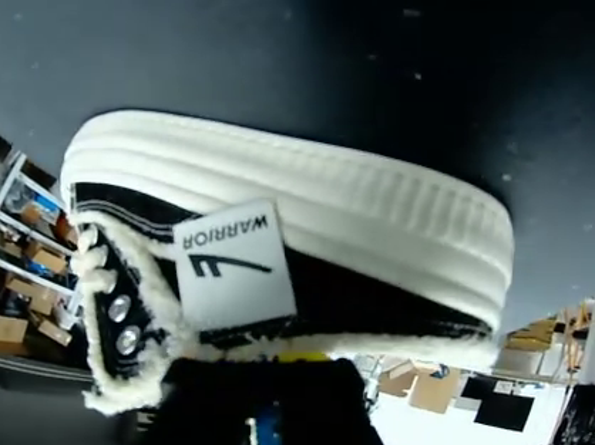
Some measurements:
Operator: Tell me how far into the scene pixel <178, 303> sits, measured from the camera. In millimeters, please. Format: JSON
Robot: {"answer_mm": 91}
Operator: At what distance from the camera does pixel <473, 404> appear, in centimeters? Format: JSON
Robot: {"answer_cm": 226.8}
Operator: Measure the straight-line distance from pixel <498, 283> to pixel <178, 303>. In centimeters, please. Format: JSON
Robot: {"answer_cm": 10.4}
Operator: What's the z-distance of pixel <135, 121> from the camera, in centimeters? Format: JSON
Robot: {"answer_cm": 10.9}
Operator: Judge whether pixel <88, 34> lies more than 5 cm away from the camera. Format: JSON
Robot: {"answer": true}
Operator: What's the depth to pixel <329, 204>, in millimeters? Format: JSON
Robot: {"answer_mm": 86}
